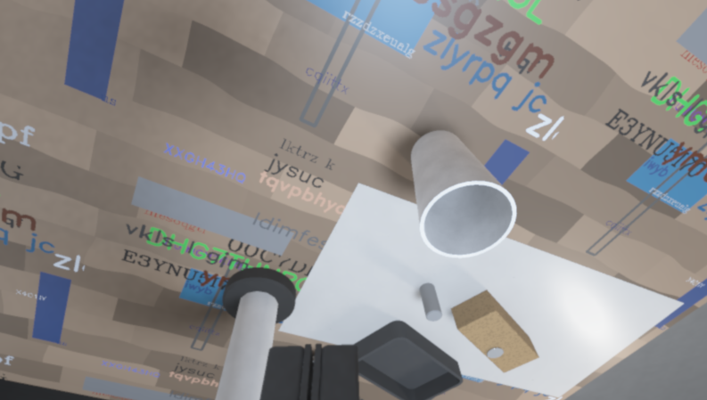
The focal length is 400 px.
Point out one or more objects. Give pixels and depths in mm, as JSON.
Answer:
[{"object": "tray", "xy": [406, 363], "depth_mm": 609}, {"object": "coin", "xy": [495, 352], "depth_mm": 543}, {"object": "cup", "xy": [461, 208], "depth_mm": 373}, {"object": "cylinder", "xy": [431, 302], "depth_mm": 486}]

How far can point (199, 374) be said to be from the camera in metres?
0.606

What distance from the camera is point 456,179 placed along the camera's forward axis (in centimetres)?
29.9

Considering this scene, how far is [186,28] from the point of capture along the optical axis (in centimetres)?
33.1

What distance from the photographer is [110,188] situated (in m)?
0.414

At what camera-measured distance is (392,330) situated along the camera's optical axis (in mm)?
542

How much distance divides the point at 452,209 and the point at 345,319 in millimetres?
255

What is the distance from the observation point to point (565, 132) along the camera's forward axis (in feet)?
1.311

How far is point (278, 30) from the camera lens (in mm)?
335

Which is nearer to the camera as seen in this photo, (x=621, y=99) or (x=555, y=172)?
(x=621, y=99)

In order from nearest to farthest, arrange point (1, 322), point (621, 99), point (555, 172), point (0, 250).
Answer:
point (621, 99) → point (555, 172) → point (0, 250) → point (1, 322)

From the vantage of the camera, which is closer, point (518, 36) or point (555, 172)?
point (518, 36)

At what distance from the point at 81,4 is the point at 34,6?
0.121ft

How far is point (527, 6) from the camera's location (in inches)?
13.07

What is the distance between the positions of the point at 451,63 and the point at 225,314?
1.377ft

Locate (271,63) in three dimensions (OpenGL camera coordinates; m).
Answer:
(-0.072, 0.120, -0.350)

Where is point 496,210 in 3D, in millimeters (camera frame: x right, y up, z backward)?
(122, -9, -337)

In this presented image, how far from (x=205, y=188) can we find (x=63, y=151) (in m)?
0.134
